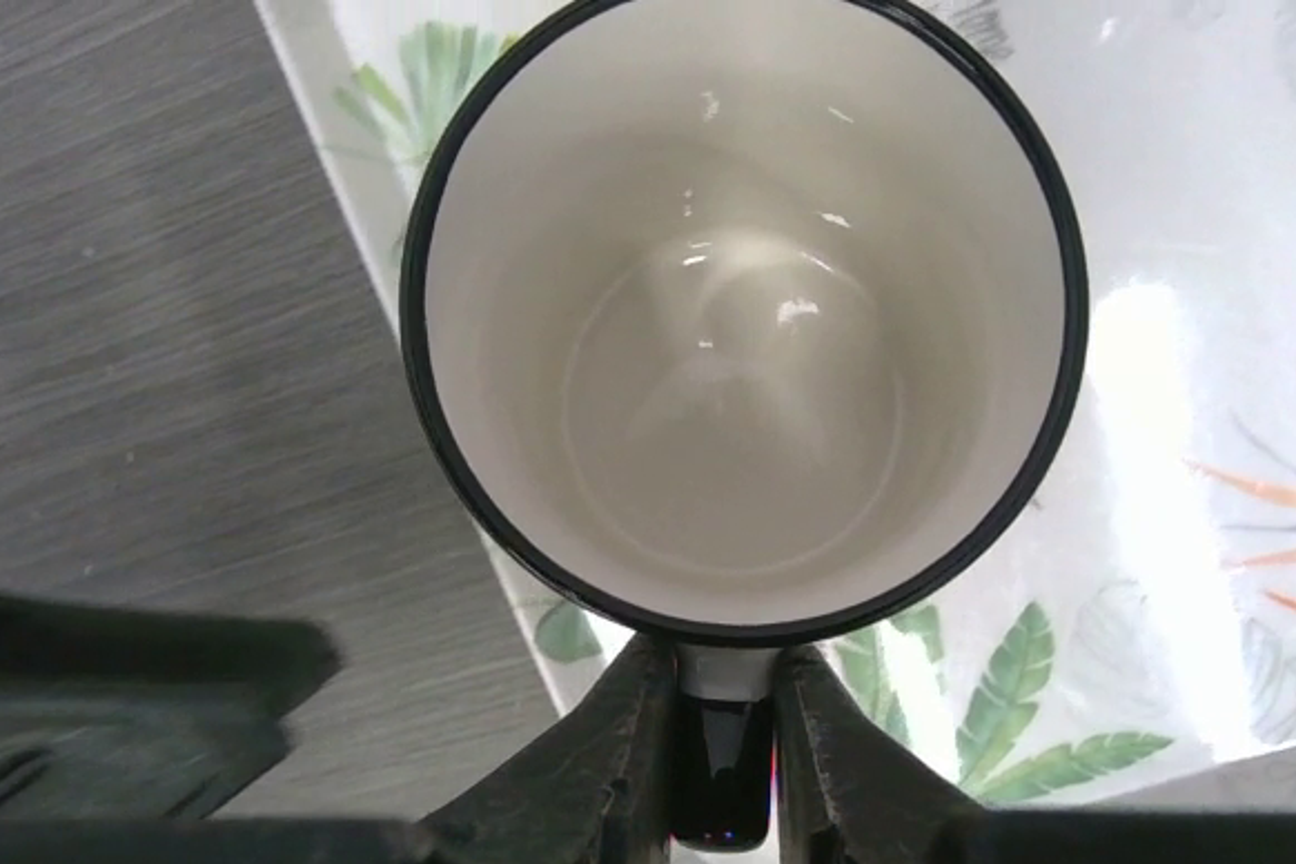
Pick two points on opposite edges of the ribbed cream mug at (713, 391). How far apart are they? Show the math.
Physical size ≈ 8.3 cm
Endpoints: (490, 535), (1058, 171)
Apparent size = √((1058 - 490)² + (535 - 171)²) = 675 px
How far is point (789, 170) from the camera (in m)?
0.14
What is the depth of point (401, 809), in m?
0.31
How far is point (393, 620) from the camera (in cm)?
29.6
